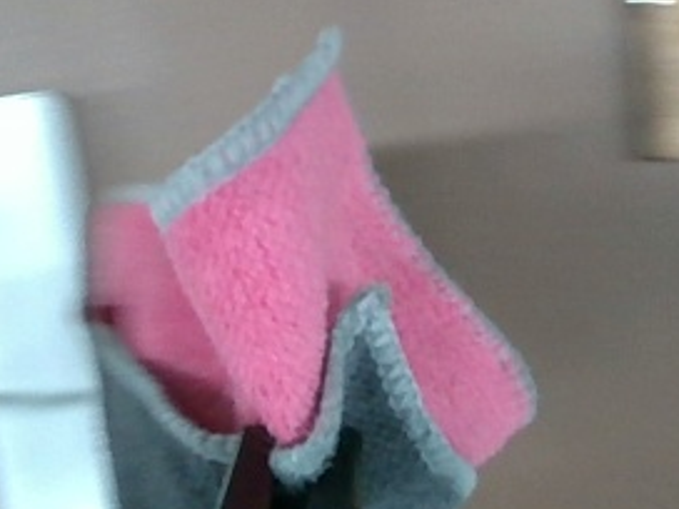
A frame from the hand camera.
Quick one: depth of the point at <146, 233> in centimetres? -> 16.9
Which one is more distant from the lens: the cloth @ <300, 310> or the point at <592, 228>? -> point at <592, 228>
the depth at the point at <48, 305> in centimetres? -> 39.9
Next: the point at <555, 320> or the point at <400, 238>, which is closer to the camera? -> point at <400, 238>
